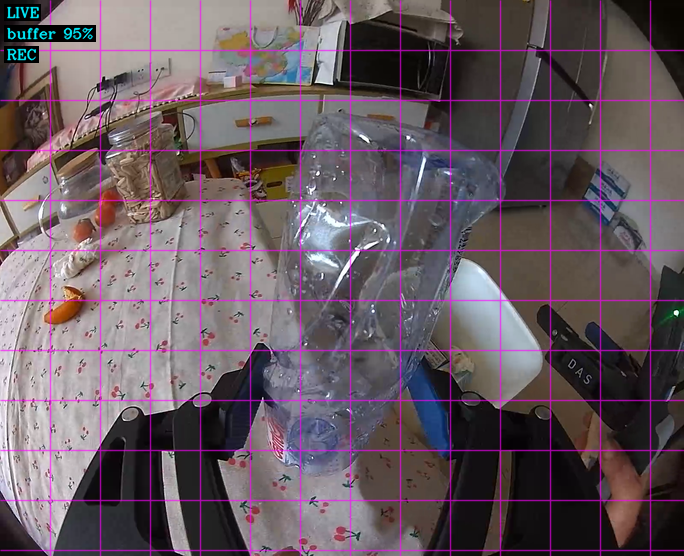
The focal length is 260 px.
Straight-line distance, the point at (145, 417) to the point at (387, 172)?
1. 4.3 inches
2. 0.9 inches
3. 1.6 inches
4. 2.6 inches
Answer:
1.
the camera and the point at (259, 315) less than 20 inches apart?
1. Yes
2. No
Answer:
1.
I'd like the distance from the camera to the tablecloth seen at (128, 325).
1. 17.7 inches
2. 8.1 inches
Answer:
2.
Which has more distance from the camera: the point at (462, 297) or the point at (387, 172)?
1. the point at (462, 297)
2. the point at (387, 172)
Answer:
1.
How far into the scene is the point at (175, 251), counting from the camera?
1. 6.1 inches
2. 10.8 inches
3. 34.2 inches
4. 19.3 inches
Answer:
2.
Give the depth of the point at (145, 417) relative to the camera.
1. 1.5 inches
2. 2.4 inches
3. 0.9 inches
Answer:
2.
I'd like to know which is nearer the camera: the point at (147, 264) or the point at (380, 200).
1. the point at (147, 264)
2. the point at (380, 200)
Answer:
2.
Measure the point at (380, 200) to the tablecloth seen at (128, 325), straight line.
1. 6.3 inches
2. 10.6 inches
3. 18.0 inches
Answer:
2.
